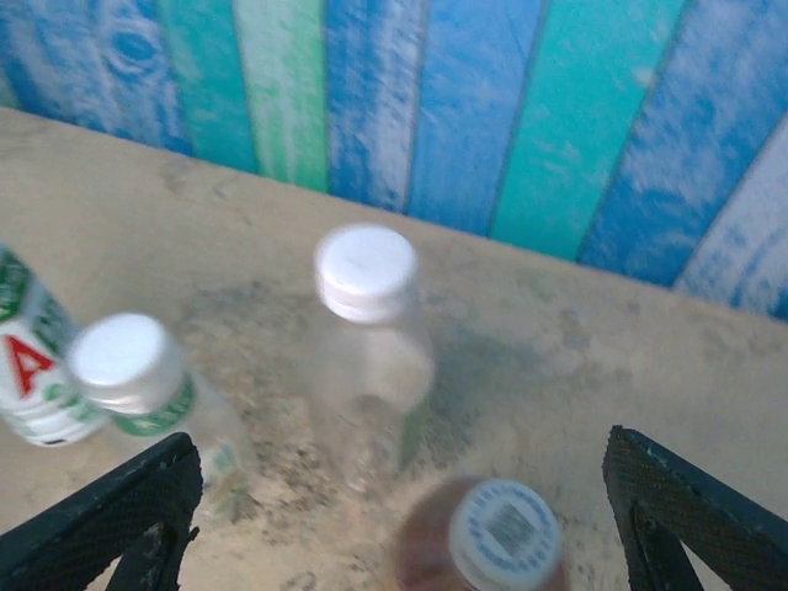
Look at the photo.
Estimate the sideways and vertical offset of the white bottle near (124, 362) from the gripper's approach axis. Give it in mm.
116 to the left and 46 down

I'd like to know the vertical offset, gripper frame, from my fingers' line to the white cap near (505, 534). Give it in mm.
57 down

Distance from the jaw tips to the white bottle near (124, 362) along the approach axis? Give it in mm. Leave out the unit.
93

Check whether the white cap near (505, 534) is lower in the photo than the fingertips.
yes

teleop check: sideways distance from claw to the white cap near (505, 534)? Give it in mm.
31 to the right

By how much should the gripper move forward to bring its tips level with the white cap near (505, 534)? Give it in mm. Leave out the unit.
24

